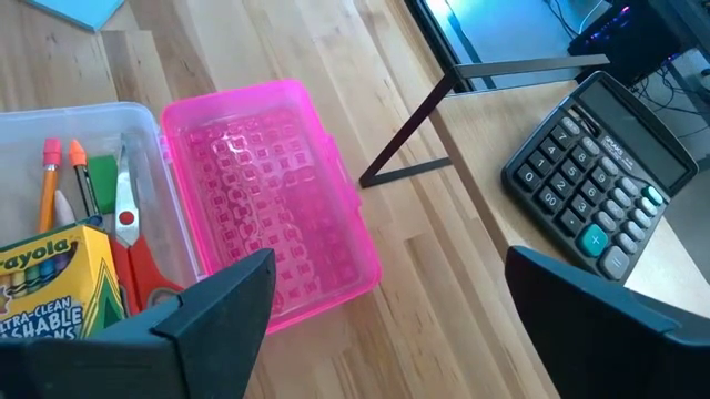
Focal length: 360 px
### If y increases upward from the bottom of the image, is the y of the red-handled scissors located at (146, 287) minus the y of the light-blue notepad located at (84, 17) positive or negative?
negative

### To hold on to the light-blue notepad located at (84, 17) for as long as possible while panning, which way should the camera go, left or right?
left

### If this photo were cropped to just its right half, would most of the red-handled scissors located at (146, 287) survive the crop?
no

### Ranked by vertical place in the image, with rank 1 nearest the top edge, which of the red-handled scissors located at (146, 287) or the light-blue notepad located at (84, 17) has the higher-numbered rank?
the red-handled scissors

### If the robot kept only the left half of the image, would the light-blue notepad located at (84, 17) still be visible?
yes

